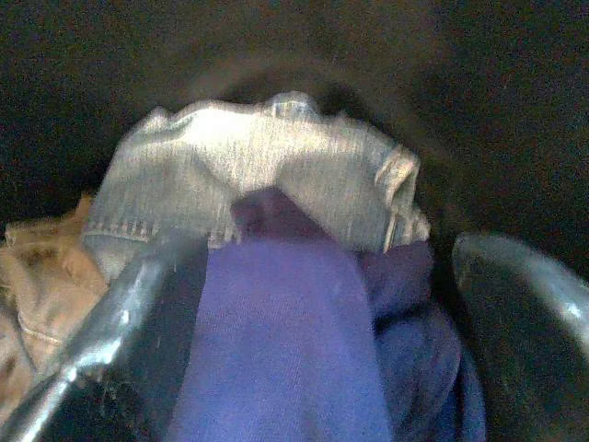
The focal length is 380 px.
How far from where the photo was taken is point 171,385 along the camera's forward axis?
0.238ft

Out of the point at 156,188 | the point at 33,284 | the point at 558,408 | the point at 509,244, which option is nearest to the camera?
the point at 558,408

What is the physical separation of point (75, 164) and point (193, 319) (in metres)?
0.207

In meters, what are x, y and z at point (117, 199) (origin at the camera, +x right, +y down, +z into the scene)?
(-0.119, -0.014, 0.247)

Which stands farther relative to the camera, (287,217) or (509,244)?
(287,217)

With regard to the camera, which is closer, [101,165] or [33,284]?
[33,284]

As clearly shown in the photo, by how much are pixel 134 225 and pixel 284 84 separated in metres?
0.131

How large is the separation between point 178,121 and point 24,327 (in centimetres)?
15.3

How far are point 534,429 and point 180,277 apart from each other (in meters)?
0.073

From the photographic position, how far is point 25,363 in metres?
0.185

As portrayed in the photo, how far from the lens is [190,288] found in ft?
0.268

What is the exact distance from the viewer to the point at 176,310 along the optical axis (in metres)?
0.074

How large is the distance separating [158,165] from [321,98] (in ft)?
0.384

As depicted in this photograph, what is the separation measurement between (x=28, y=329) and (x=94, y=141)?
0.121 m

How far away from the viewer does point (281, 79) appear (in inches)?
9.45

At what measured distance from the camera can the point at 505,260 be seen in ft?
0.259

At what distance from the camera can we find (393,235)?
0.229 meters

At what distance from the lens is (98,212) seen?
0.242m

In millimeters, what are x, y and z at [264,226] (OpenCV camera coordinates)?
(-21, 4, 232)

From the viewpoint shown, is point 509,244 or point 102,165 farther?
point 102,165

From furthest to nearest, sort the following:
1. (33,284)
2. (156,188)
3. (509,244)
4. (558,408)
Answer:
(156,188) → (33,284) → (509,244) → (558,408)

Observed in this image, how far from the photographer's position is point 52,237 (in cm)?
22.4

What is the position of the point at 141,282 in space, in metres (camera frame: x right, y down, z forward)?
(-0.028, 0.011, 0.068)
